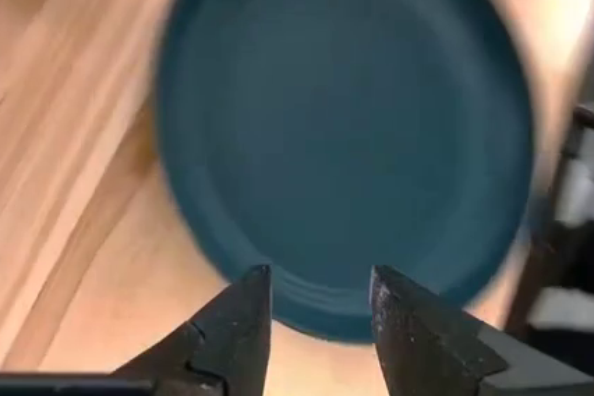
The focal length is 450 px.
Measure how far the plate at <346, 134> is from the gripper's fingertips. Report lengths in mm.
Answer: 159 millimetres
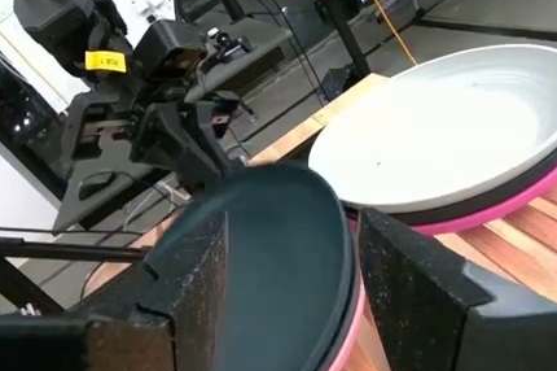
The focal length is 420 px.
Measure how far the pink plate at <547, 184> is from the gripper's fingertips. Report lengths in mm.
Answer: 203 millimetres
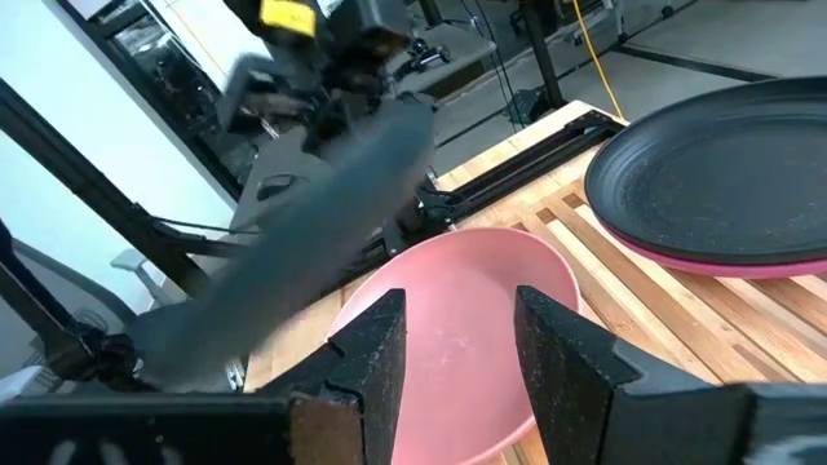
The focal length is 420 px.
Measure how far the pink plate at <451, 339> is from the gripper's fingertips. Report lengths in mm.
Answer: 218 millimetres
